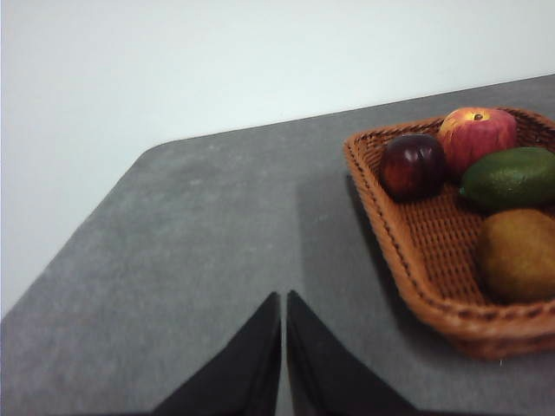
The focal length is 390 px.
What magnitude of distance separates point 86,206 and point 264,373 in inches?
31.44

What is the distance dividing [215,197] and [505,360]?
0.358 metres

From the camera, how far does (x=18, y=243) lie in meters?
0.810

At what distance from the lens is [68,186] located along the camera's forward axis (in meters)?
0.764

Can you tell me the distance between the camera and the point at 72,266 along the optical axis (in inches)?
16.31

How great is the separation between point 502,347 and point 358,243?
0.161m

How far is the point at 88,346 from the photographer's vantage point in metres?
0.310

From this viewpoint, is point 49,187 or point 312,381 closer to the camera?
point 312,381

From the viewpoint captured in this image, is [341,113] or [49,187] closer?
[341,113]

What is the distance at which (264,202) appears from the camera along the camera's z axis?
46.5 cm

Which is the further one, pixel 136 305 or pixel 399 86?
pixel 399 86

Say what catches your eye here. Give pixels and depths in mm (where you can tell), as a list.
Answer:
- green fruit [510, 176]: 316 mm
- dark plum [412, 165]: 358 mm
- brownish kiwifruit [518, 253]: 243 mm
- basket [417, 261]
- red apple [477, 135]: 357 mm

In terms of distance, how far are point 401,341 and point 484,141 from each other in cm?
20.2

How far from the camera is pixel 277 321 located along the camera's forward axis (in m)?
0.103

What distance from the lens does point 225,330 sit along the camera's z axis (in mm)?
298

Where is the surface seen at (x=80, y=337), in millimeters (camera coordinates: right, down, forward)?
(-164, 104, 319)

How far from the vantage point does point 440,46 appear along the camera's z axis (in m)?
0.678

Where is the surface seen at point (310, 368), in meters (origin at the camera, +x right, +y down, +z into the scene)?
(0.005, 0.032, 0.080)
